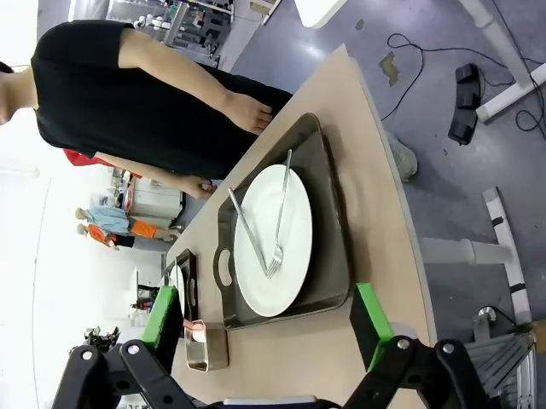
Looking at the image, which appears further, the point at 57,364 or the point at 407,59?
the point at 57,364

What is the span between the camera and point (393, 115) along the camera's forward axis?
1365mm

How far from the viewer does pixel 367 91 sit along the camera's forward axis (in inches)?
15.41

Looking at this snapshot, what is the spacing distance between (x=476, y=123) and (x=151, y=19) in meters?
4.29

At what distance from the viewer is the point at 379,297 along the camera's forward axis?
1.082 feet

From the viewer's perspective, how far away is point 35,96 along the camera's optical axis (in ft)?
1.85

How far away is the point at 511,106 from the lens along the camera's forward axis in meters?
0.85

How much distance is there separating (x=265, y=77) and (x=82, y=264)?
3.85 meters

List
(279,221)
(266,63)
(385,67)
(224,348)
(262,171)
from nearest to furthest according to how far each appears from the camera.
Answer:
1. (279,221)
2. (262,171)
3. (224,348)
4. (385,67)
5. (266,63)

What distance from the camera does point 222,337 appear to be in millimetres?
663

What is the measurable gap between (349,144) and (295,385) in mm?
375

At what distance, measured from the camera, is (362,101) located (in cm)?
38.8

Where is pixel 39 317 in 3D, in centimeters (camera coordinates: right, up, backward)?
(-337.4, -154.1, -334.7)

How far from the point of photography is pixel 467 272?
38.48 inches

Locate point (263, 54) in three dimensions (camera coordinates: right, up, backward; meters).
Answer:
(-0.103, 1.515, -2.745)

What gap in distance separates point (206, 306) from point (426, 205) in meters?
0.94

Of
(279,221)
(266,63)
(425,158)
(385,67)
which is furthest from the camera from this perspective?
(266,63)

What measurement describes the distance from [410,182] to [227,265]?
3.048ft

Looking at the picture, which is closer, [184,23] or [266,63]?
[266,63]

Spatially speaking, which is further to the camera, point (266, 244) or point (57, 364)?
point (57, 364)

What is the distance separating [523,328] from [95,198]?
555.2 centimetres

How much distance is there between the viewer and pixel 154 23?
358.4cm

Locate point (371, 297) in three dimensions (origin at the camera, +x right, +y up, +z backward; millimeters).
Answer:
(41, -36, -121)
